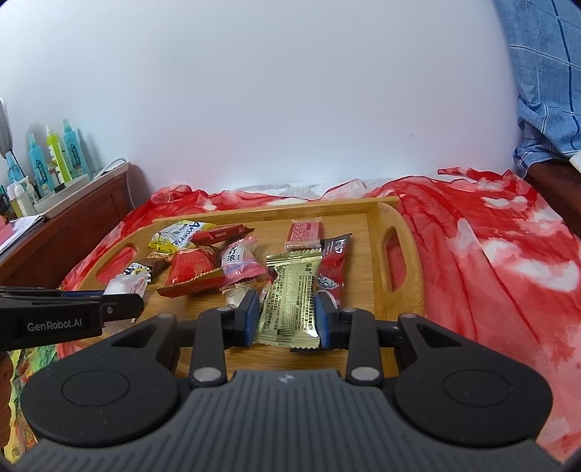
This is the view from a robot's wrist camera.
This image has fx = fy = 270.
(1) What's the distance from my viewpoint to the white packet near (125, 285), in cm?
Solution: 19.1 centimeters
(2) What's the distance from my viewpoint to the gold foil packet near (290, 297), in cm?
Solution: 15.0 centimeters
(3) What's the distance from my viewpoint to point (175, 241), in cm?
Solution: 33.2 centimeters
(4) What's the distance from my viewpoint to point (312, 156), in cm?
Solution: 56.2 centimeters
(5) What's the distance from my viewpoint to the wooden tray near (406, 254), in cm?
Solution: 20.3 centimeters
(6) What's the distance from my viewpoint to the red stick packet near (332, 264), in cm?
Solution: 22.8 centimeters
